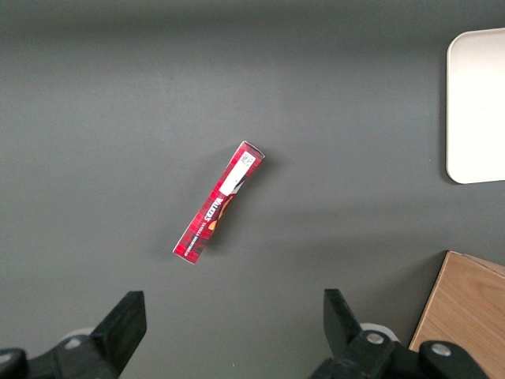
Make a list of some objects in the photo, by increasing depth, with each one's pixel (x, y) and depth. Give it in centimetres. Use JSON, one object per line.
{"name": "red snack bar box", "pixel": [246, 159], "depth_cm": 47.7}
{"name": "white plastic tray", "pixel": [476, 59], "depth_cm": 53.5}

